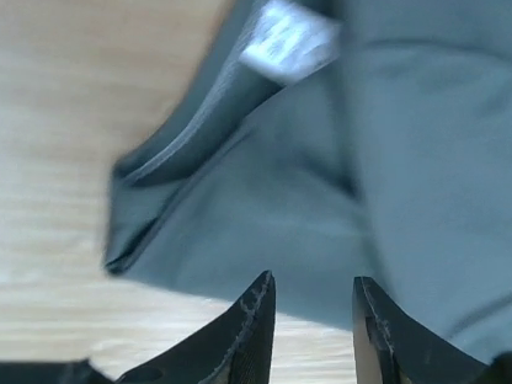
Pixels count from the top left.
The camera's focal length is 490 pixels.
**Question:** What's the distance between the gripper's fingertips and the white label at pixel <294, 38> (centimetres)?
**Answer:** 8.5

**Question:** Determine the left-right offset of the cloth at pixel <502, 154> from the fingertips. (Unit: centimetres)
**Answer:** right 8.1

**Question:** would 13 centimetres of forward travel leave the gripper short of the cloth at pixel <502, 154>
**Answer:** No.

